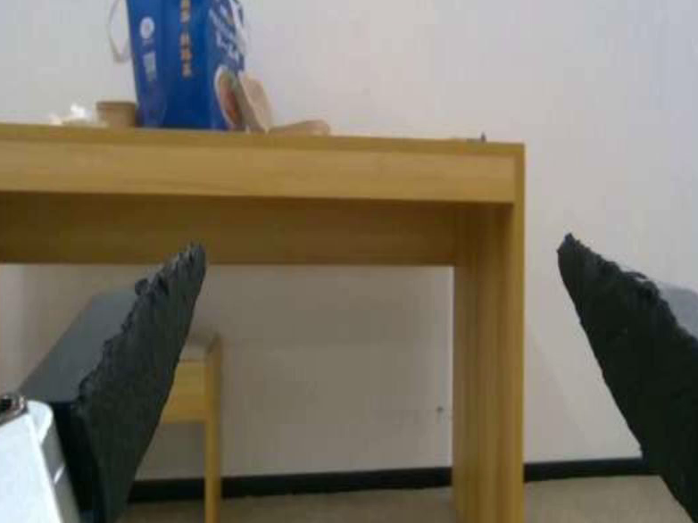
Depth of the blue carton at pixel (x=185, y=40) from the viewer? A rough figure will do. 1.0 m
What's the camera's distance to the surface at (x=489, y=267)? A rough figure will do. 1.1 m
How far does the camera sit from the surface at (x=341, y=133)? A rough figure will do. 1.4 m
How far from the camera would you say the surface at (x=565, y=15) is? A rough figure will do. 1.4 m
How far does the camera sit from the surface at (x=426, y=286)? A rough figure will do. 1.5 m
